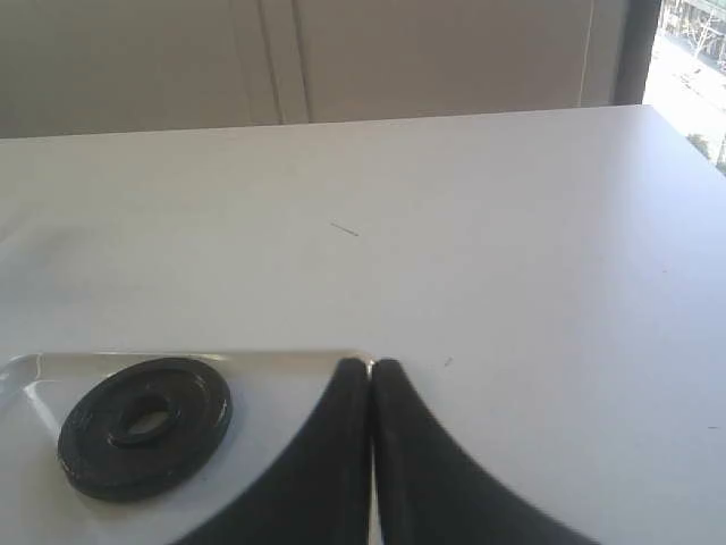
Operator: On a centred gripper, which side is a bumper pad against the tray @ column 25, row 385 least needed, right or left?
Robot: Right.
Operator: Looking at this photo directly, which side of the picture is the black plate @ column 145, row 426 on, left or right?
Robot: Left.
